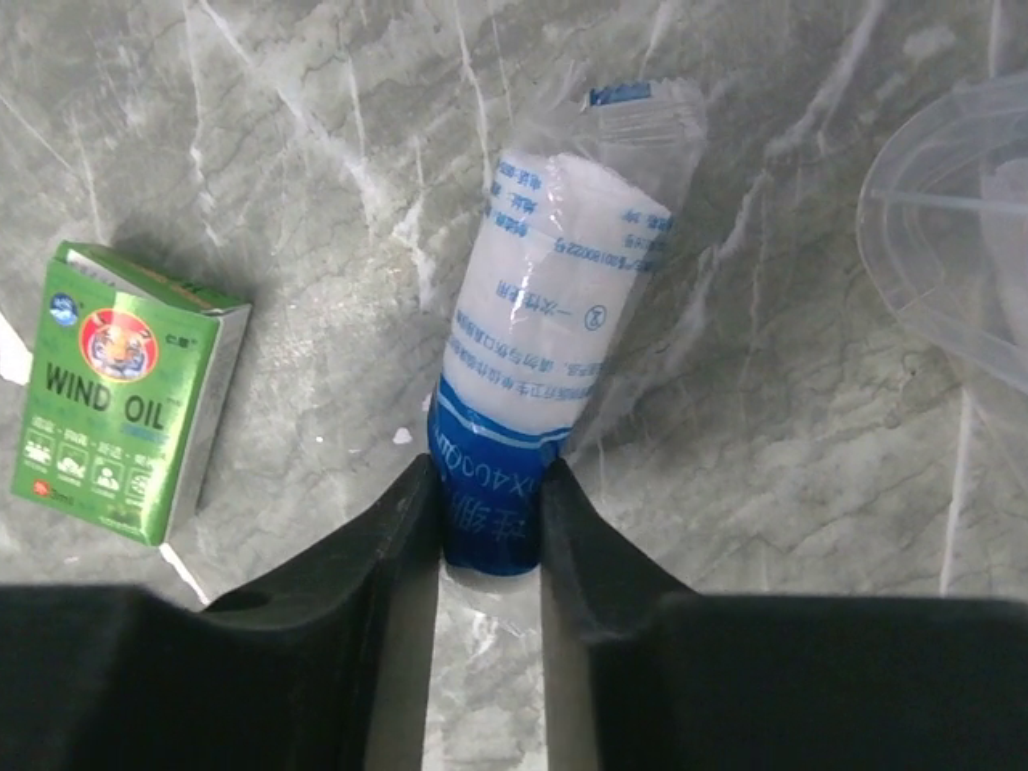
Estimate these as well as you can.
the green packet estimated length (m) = 0.056
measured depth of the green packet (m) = 0.136
